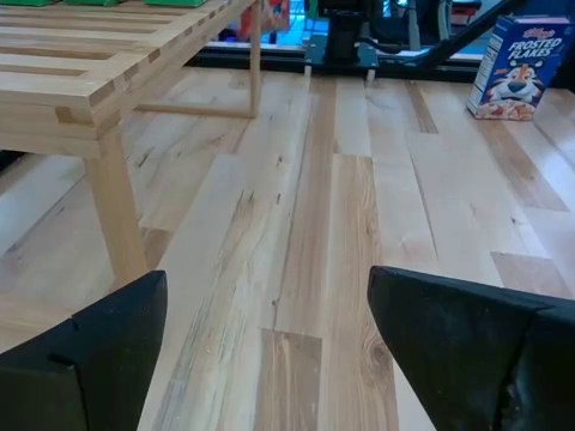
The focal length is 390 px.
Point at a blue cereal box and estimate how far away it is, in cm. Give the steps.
Pixel: (530, 42)
Edge pixels: (485, 54), (550, 79)
Size in the image = √((550 - 485)² + (79 - 54)²) = 70 px
Real size ≈ 8.7 cm
Distance = focal length × real size / size in the image = 390 × 8.7 / 70 = 48.5 cm
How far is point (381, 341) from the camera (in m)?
0.26
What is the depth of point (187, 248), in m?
0.34
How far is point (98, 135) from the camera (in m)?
0.16
